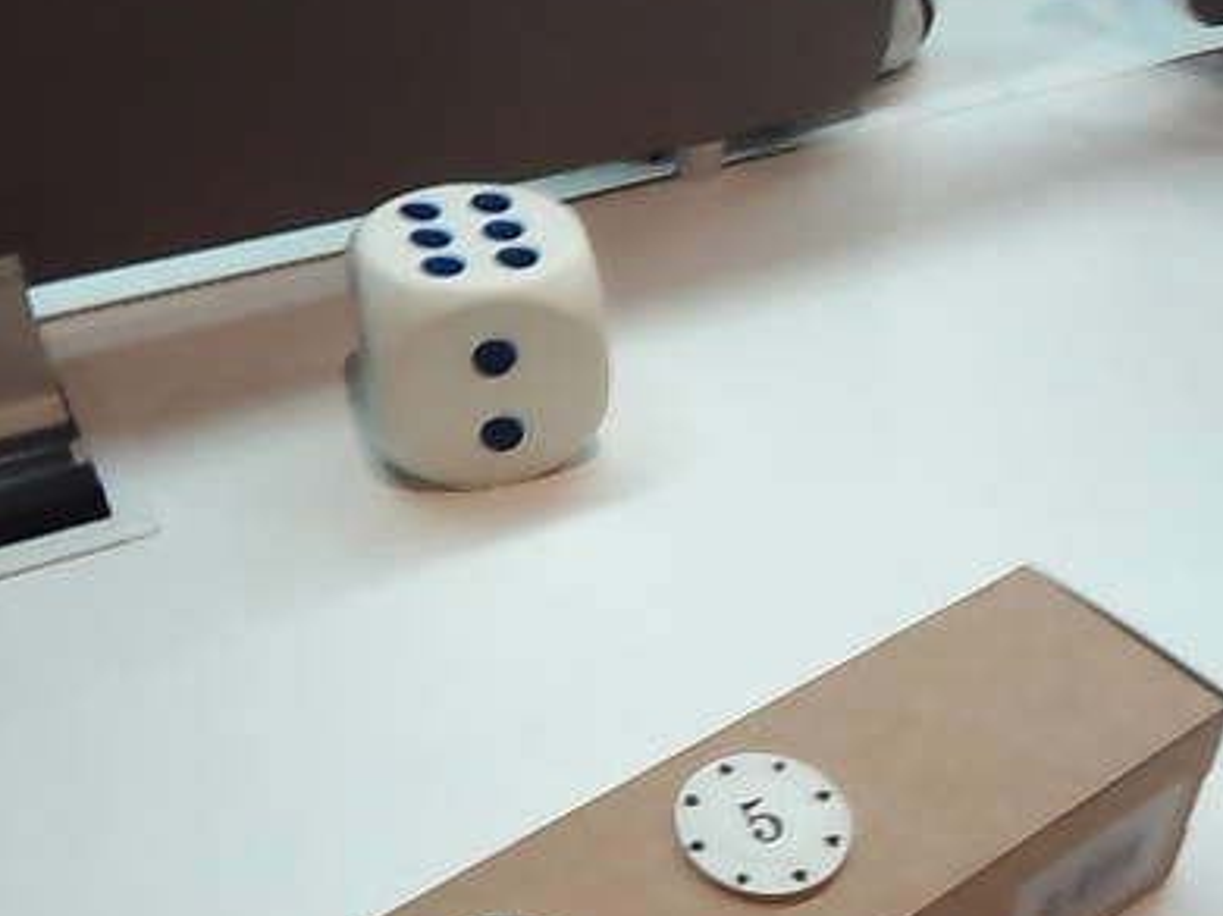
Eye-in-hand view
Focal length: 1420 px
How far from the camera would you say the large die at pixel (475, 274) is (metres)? Roughly 0.470 metres.
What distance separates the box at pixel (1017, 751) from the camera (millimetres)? It's 332 millimetres away.
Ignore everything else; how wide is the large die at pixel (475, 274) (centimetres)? Probably around 8.0 centimetres.
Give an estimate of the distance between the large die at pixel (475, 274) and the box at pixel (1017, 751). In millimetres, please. Looks like 238 millimetres.
